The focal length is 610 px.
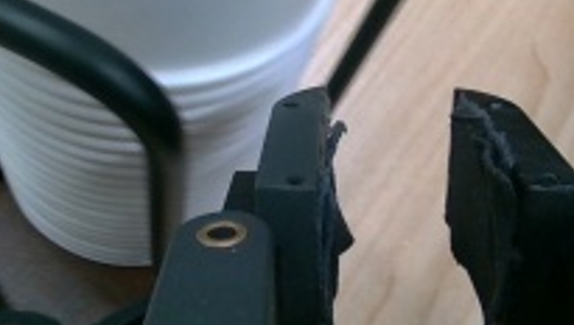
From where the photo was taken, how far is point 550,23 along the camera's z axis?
280 mm

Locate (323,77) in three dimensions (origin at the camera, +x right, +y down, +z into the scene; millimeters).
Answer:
(15, -34, 237)

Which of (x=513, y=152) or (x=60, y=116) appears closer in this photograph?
(x=513, y=152)

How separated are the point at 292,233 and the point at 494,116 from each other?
0.038 meters

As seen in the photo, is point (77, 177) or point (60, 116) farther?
point (77, 177)

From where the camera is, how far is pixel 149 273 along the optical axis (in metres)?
0.176

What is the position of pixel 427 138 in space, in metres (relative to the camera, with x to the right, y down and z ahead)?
(0.055, -0.009, 0.235)

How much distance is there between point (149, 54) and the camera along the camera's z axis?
94mm

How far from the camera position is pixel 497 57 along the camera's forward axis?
0.862ft

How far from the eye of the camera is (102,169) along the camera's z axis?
126 millimetres

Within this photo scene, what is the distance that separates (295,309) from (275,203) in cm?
1.5

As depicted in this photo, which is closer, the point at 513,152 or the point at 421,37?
the point at 513,152

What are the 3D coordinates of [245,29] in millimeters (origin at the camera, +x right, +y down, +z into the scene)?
(-6, -21, 96)

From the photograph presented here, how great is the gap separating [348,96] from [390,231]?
0.184 ft

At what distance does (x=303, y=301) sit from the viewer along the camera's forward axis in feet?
0.264

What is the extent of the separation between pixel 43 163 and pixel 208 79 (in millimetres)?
54

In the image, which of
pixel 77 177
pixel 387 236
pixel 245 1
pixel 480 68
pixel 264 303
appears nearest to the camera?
pixel 264 303

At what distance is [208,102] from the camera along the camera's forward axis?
99 mm

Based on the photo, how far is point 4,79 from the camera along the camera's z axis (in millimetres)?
110

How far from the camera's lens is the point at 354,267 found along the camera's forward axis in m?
0.204

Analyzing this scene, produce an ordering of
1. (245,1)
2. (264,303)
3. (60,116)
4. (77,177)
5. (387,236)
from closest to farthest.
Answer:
(264,303)
(245,1)
(60,116)
(77,177)
(387,236)

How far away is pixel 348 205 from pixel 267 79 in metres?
0.125

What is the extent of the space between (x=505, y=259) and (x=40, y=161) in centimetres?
9.9
